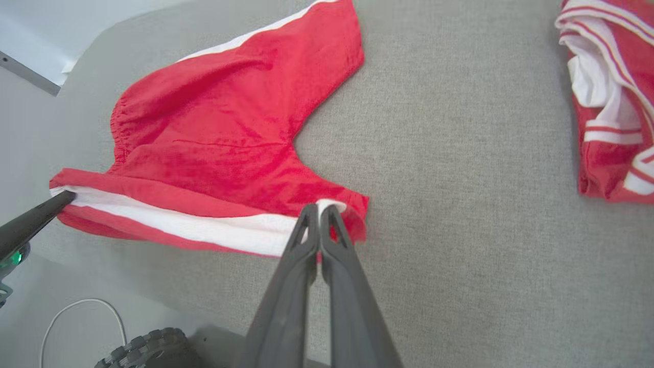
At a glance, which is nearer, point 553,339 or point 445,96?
point 553,339

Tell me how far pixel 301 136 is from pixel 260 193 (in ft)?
0.235

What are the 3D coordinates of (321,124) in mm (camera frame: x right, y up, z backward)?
(-5, 78, -250)

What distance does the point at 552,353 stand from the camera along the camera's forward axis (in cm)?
16.3

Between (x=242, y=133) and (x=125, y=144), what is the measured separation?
164 mm

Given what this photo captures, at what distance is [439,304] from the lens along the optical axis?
0.188 metres

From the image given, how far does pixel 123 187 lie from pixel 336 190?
0.198 meters

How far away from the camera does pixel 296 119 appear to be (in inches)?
9.82

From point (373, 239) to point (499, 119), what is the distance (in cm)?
14.7

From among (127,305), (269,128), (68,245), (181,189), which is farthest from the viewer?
(127,305)

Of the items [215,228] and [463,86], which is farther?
[463,86]

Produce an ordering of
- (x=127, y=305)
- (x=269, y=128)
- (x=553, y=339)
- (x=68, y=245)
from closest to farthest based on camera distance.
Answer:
(x=553, y=339), (x=269, y=128), (x=68, y=245), (x=127, y=305)

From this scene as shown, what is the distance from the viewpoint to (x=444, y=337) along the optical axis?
0.184m

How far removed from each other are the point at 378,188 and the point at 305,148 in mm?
84

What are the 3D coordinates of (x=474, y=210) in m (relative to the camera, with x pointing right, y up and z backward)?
(0.117, -0.006, -0.194)

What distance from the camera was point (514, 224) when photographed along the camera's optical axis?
0.185 m

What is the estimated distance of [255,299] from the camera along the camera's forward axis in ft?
0.755

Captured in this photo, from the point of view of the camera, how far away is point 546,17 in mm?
228

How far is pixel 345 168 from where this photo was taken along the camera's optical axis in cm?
23.1

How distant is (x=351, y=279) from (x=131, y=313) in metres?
0.745

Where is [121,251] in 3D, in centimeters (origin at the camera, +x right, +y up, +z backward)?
(-23.8, -5.8, -28.3)

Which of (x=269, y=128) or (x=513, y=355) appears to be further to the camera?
(x=269, y=128)

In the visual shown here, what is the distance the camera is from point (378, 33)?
0.269 meters
